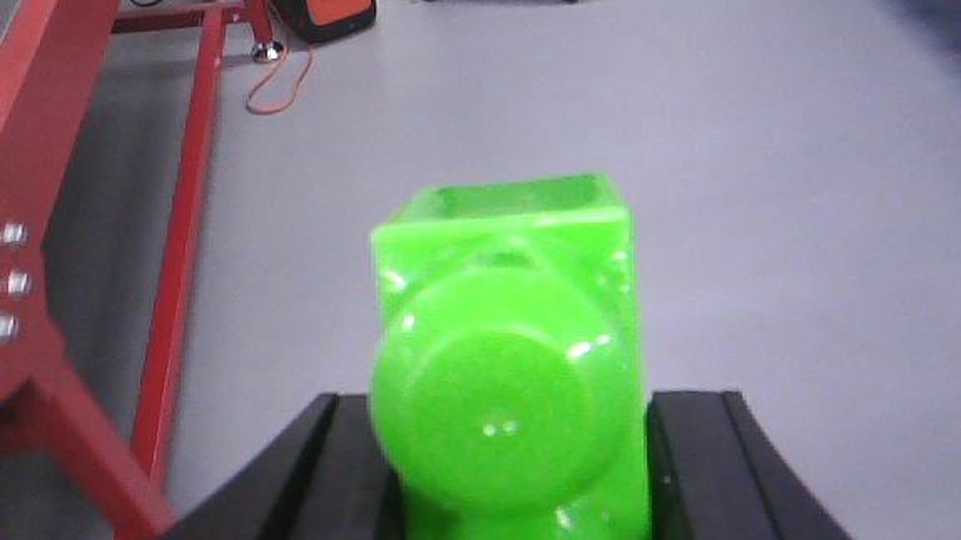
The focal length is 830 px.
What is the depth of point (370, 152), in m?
1.85
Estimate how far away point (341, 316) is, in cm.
152.9
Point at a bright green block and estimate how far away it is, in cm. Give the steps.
Pixel: (507, 387)
Edge pixels: (376, 428), (643, 406)
Apparent size = sqrt((643 - 376)**2 + (428 - 406)**2) = 268 px
Physical size ~ 3.0 cm
Depth = focal length * physical size / apparent size = 830 * 3.0 / 268 = 9.3 cm
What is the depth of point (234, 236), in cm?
167.5
